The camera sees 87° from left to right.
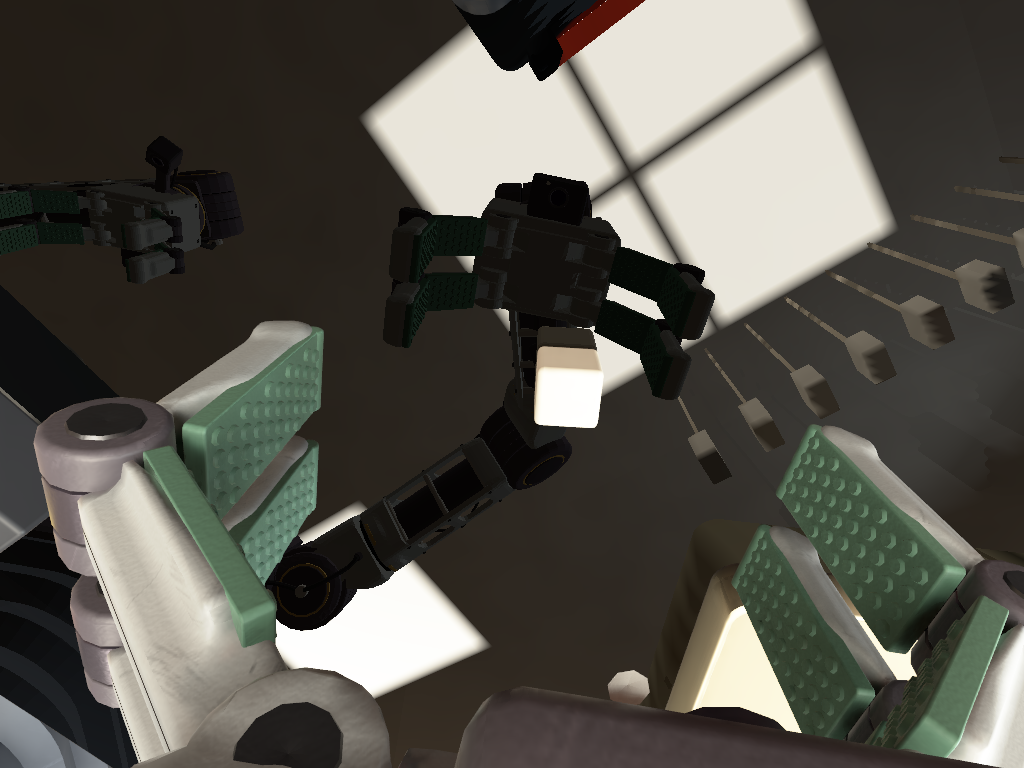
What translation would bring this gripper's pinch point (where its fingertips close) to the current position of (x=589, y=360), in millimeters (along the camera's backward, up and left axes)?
(-35, 28, -15)

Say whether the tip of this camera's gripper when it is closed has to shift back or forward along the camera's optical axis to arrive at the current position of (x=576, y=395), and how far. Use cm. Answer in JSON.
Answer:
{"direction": "forward", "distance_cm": 3.1}

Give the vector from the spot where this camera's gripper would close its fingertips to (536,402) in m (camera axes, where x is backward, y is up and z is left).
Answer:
(-0.033, 0.015, 0.001)

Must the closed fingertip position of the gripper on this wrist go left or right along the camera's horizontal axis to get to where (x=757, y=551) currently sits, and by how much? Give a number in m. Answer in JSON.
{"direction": "right", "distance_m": 0.053}

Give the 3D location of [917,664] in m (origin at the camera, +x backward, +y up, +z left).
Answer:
(-0.091, -0.047, -0.068)

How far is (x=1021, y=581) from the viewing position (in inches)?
3.25

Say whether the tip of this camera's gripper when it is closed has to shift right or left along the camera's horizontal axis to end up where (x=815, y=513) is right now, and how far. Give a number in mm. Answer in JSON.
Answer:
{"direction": "right", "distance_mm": 57}

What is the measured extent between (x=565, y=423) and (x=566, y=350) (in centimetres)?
2.4

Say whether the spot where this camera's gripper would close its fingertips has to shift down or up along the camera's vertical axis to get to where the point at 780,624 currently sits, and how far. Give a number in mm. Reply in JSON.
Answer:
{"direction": "down", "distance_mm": 34}

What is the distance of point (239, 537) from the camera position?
4.01 inches

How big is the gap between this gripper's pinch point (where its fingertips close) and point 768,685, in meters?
0.186

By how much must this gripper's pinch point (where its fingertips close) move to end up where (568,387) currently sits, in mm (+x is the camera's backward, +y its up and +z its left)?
(-30, 19, -8)

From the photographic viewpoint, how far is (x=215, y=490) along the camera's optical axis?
8.7 centimetres

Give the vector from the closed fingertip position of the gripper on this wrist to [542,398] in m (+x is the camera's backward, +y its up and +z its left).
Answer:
(-0.032, 0.016, -0.001)

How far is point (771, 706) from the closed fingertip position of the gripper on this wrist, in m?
0.200

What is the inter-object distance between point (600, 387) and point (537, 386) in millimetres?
19

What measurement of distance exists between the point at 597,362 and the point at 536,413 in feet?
0.081

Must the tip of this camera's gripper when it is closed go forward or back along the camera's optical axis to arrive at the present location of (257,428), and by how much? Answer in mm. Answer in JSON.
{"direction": "back", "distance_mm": 38}

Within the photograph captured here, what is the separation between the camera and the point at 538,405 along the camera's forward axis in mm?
167

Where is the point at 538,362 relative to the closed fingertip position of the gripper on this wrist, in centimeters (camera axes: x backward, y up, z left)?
(-3.4, 2.7, 0.0)
